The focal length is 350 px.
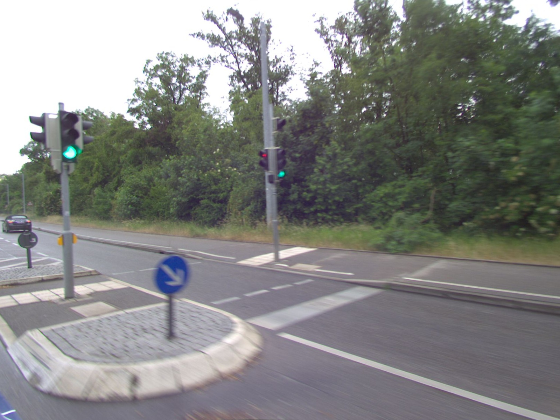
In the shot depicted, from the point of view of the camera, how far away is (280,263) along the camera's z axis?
32.0 ft

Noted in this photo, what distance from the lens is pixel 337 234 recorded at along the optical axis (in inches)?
487

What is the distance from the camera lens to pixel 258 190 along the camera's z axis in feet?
55.7

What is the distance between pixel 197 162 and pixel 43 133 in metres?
17.2

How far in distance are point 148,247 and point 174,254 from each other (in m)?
2.69

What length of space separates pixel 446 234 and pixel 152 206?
19834mm

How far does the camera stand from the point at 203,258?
11.1 meters

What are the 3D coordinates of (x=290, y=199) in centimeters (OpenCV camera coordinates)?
(44, -45, 1552)

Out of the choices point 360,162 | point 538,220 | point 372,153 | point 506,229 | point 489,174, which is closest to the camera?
point 538,220

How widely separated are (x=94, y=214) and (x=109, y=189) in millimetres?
2862

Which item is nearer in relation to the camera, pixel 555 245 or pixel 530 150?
pixel 555 245

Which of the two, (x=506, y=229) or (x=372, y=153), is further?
(x=372, y=153)

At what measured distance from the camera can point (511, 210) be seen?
10.3 m

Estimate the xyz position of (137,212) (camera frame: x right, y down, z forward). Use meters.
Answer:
(-10.59, 0.15, 25.22)

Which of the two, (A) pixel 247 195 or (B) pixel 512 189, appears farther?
(A) pixel 247 195

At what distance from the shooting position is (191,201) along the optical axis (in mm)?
20090

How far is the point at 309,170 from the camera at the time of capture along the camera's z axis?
16.6 metres

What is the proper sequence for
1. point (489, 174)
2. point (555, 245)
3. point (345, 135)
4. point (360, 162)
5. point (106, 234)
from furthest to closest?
point (106, 234) → point (345, 135) → point (360, 162) → point (489, 174) → point (555, 245)

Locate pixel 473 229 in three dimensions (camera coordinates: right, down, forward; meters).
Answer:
(6.30, 0.62, 11.93)

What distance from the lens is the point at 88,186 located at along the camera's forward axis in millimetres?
37595

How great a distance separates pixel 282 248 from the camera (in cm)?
1210

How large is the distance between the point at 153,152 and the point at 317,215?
26.2 metres

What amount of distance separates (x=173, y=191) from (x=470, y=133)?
1824cm
